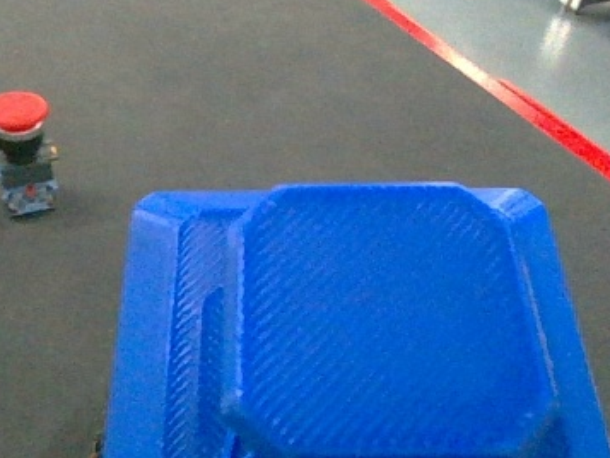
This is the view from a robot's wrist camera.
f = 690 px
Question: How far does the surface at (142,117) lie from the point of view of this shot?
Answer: 58.4 cm.

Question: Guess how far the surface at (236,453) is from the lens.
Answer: 6.4 cm.

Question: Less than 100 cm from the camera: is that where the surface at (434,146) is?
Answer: Yep.

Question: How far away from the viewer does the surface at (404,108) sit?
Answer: 65.3 cm.

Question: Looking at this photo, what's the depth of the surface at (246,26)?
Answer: 76.4 cm.

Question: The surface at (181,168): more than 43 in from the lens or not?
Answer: Nope.

